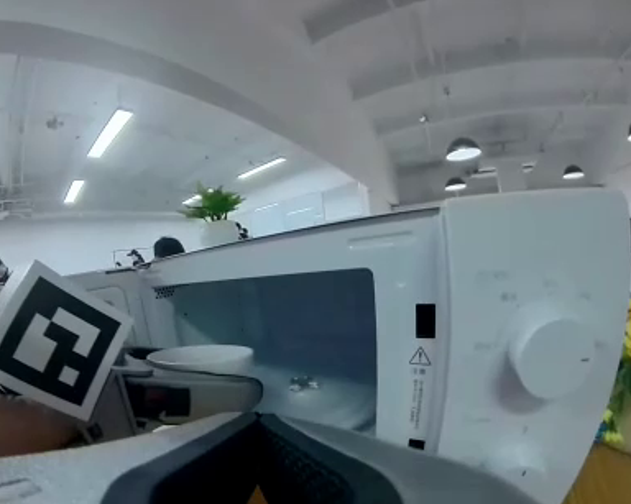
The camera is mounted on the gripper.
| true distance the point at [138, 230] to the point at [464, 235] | 21.7 feet |
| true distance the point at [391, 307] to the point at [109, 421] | 0.6 feet |
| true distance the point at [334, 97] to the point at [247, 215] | 10.8 feet |
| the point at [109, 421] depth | 0.3 feet |
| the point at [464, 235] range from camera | 0.4 feet |
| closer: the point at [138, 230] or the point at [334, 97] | the point at [334, 97] |
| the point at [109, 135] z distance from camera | 7.4 feet |
